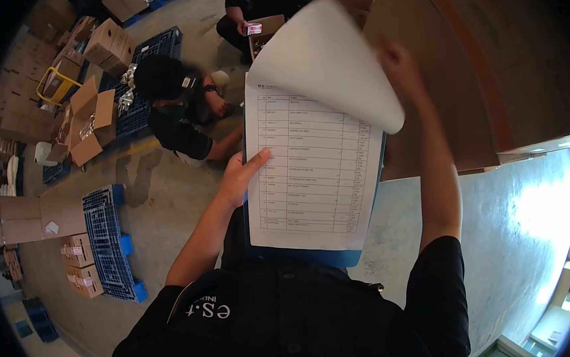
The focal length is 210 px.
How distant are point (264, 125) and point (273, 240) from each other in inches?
7.93

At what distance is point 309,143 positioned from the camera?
30.4 cm

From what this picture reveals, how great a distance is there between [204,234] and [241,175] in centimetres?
12.3

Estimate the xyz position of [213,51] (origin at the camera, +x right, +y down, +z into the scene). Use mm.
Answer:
(-571, -1001, 1320)

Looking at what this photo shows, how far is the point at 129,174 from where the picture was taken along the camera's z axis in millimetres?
1427

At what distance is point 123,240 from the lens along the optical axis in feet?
4.258

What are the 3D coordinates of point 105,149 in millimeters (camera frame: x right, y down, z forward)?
(-1759, -307, 1409)

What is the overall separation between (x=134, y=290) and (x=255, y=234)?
1.730 m

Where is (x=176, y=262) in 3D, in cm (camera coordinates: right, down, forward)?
(-20.0, 15.1, 31.4)

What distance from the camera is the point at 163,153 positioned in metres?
1.453

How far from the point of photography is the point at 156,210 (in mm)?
1426

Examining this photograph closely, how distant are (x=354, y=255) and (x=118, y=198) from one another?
1.875m

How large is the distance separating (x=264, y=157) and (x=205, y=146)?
0.704 m

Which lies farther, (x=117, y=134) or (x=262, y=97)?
(x=117, y=134)

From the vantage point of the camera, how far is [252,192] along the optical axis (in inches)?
13.25

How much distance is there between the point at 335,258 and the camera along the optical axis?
0.368 metres

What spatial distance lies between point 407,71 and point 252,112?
0.255 metres

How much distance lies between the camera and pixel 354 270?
4.450 ft

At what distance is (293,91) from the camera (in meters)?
0.252
